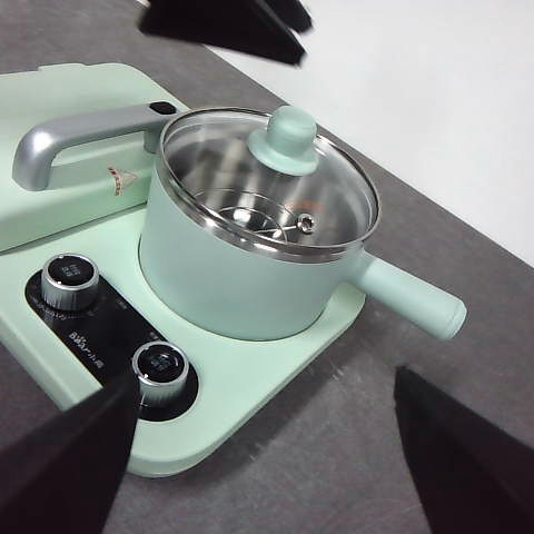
Q1. What's the lateral misalignment of the steamer seen at column 237, row 279 relative to the jaws? Roughly is fine.
A1. 2 cm to the left

Q2. How far forward is the steamer seen at column 237, row 279, measured from the fingertips along where the gripper points? Roughly is fine.
A2. roughly 18 cm

